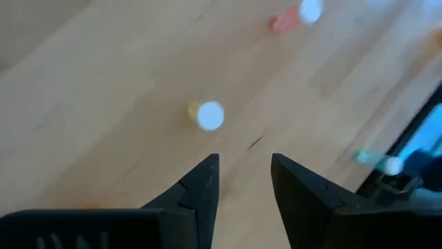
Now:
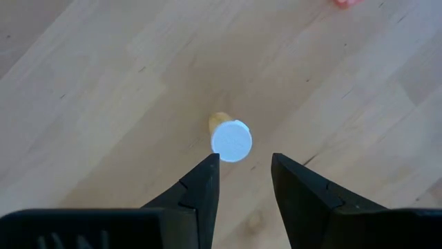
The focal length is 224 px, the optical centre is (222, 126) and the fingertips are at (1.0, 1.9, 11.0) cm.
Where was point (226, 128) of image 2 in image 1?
[207, 106]
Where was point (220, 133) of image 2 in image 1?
[203, 110]
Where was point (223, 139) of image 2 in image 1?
[205, 114]
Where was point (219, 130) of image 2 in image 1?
[202, 108]
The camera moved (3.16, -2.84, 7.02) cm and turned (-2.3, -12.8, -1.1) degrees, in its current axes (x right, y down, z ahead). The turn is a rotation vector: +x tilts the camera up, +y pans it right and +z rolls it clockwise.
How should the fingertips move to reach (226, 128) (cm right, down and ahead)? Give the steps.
In image 1: (207, 106)
Lens distortion: small
Without the rotation = (207, 106) rotated by (2.3, 12.8, 1.1) degrees = (258, 97)
Parallax in x = 258 - 226 = 32 px
Pixels from centre = 258 - 222 = 36 px
Depth = (focal length * move right - pixels from centre * move ahead) / parallax = (224 * 3.16 - 36 * 7.02) / 32 = (707.84 - 252.72) / 32 = 455.12 / 32 = 14.2 cm
Right of the camera = (x - centre x) * depth / focal length = (226 - 222) * 14.2 / 224 = 0.3 cm
Down from the camera = (y - centre y) * depth / focal length = (128 - 126) * 14.2 / 224 = 0.1 cm
From the fingertips = (right, down, depth) - fingertips = (0.3, 0.1, 14.2) - (1.0, 1.9, 11.0) = (-0.7, -1.8, 3.2) cm
Is that point where the fingertips would close? no
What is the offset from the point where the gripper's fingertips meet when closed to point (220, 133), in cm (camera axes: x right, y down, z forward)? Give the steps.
In image 1: (203, 110)
Lens distortion: small
Without the rotation = (203, 110) rotated by (2.3, 12.8, 1.1) degrees = (254, 101)
Parallax in x = 254 - 220 = 34 px
Pixels from centre = 254 - 222 = 32 px
Depth = (focal length * move right - pixels from centre * move ahead) / parallax = (224 * 3.16 - 32 * 7.02) / 34 = (707.84 - 224.64) / 34 = 483.2 / 34 = 14.2 cm
Right of the camera = (x - centre x) * depth / focal length = (220 - 222) * 14.2 / 224 = -0.1 cm
Down from the camera = (y - centre y) * depth / focal length = (133 - 126) * 14.2 / 224 = 0.4 cm
From the fingertips = (right, down, depth) - fingertips = (-0.1, 0.4, 14.2) - (1.0, 1.9, 11.0) = (-1.1, -1.5, 3.2) cm
Is that point where the fingertips would close? no
